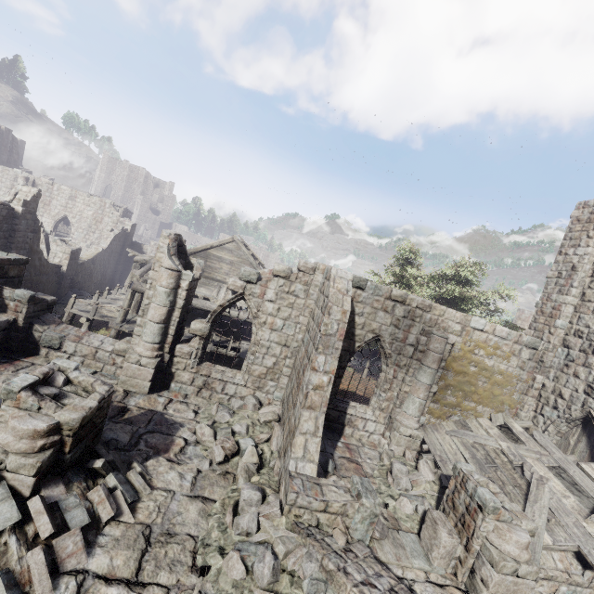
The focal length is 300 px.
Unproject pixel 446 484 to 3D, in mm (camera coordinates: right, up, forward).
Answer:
(4664, -5820, 9242)

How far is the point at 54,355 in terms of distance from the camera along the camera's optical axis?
33.7 ft

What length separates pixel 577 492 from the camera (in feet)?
29.3

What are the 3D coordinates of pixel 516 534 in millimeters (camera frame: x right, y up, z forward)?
(4746, -5127, 6422)

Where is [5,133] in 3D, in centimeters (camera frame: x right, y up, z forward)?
(-3606, 2024, 3669)

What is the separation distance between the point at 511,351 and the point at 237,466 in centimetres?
1126

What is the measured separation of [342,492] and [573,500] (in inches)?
290

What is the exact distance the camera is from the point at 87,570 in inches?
188

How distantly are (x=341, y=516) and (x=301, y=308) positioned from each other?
627cm

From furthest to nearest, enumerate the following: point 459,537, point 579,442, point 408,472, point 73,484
1. point 579,442
2. point 408,472
3. point 459,537
4. point 73,484

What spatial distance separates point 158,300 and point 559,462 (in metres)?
14.4

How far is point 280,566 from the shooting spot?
5508mm

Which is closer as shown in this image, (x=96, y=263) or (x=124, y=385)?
(x=124, y=385)

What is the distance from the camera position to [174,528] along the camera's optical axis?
5.90 meters

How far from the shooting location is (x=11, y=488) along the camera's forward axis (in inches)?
195

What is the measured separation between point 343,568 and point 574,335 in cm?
1201

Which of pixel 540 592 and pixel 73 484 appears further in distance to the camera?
pixel 540 592

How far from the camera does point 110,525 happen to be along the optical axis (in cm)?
555

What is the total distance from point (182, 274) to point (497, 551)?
430 inches

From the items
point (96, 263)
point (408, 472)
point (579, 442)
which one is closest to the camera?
point (408, 472)

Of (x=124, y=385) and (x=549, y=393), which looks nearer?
(x=124, y=385)

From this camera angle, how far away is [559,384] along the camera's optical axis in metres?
11.4

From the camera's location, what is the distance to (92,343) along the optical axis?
10445mm
